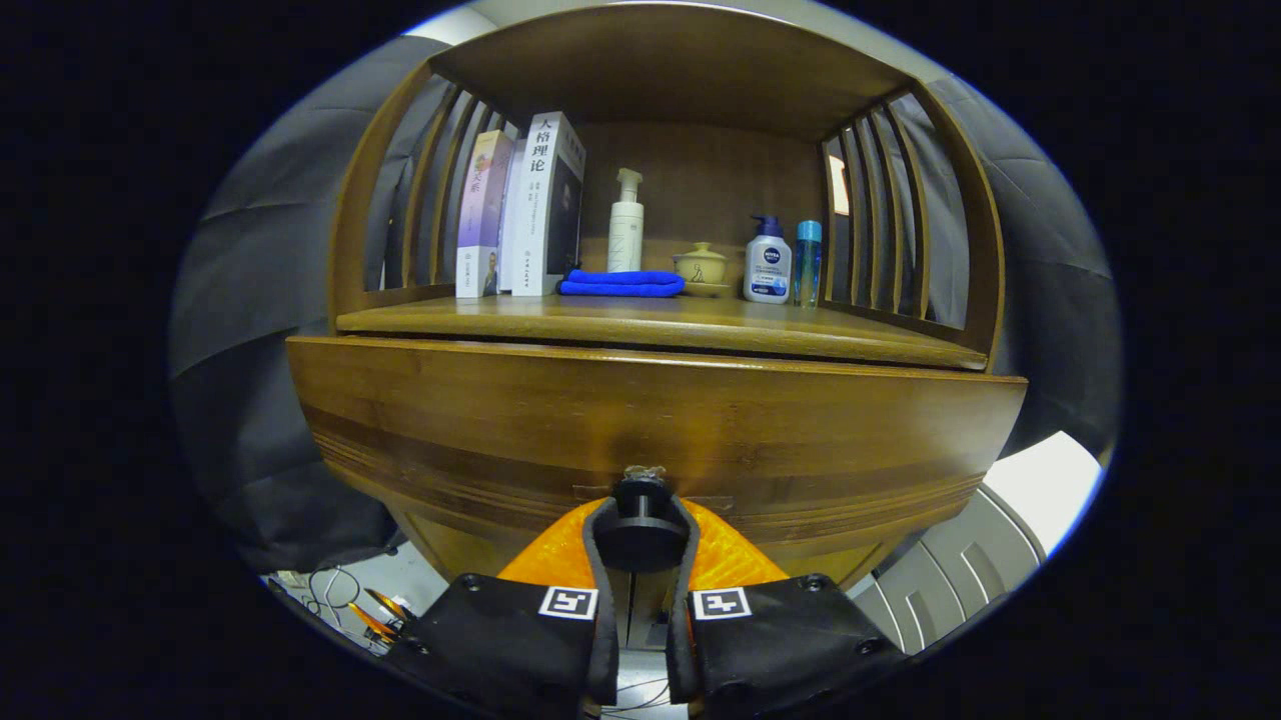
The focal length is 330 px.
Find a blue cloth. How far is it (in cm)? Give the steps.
Pixel: (643, 283)
Endpoints: (563, 281), (684, 285)
Size in the image = sqrt((684 - 563)^2 + (285 - 281)^2) = 121 px
True size ≈ 13.5 cm
Depth = focal length * true size / size in the image = 330 * 13.5 / 121 = 36.8 cm
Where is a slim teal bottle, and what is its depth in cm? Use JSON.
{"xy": [807, 253], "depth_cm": 39.4}
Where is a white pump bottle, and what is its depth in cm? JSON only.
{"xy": [628, 211], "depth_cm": 37.9}
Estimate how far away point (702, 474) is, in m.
0.18
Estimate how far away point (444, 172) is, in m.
0.27
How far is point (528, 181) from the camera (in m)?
0.28
